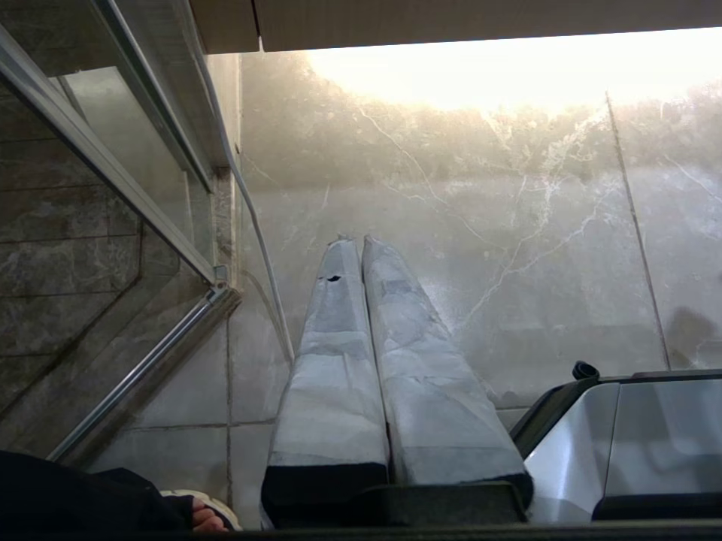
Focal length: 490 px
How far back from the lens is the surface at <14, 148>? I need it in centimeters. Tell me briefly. 59.6 cm.
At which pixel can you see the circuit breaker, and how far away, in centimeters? No circuit breaker in view, so I can't say.
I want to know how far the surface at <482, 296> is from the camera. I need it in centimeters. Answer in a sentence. It's roughly 63.2 cm from the lens.
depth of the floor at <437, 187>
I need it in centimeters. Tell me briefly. Roughly 66.8 cm from the viewpoint.
